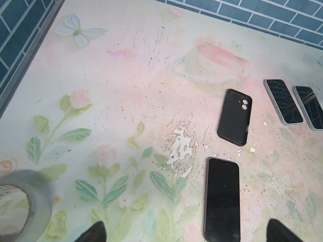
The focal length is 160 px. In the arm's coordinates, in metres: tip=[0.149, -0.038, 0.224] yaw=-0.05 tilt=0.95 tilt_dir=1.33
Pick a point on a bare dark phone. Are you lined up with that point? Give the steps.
Bare dark phone: pixel (222, 201)
Spot straight below the gripper: (149, 223)
Gap right in the image ≈ 0.136 m
Gap up in the image ≈ 0.036 m
Image right, in the arm's axes = (cos(yaw), sin(yaw)) = (cos(-0.05), sin(-0.05)) = (0.999, -0.050)
Image up, in the arm's axes = (-sin(yaw), cos(yaw)) = (0.050, 0.999)
Move = gap right × image right + gap up × image up = 0.136 × (0.999, -0.050) + 0.036 × (0.050, 0.999) = (0.138, 0.029) m
Goal = tip + move = (0.149, -0.038) + (0.138, 0.029) = (0.287, -0.009) m
Distance to move = √(0.138² + 0.029²) = 0.141 m
Lined up (within 0.02 m)? 0.141 ≥ 0.02, so no
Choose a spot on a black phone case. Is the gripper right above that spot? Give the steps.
Black phone case: pixel (235, 117)
Spot straight below the gripper: (149, 223)
Gap right in the image ≈ 0.196 m
Gap up in the image ≈ 0.225 m
Image right, in the arm's axes = (cos(yaw), sin(yaw)) = (cos(-0.05), sin(-0.05)) = (0.999, -0.050)
Image up, in the arm's axes = (-sin(yaw), cos(yaw)) = (0.050, 0.999)
Move = gap right × image right + gap up × image up = 0.196 × (0.999, -0.050) + 0.225 × (0.050, 0.999) = (0.207, 0.215) m
Goal = tip + move = (0.149, -0.038) + (0.207, 0.215) = (0.356, 0.177) m
Distance to move = √(0.207² + 0.215²) = 0.298 m
Lined up (within 0.02 m)? 0.298 ≥ 0.02, so no
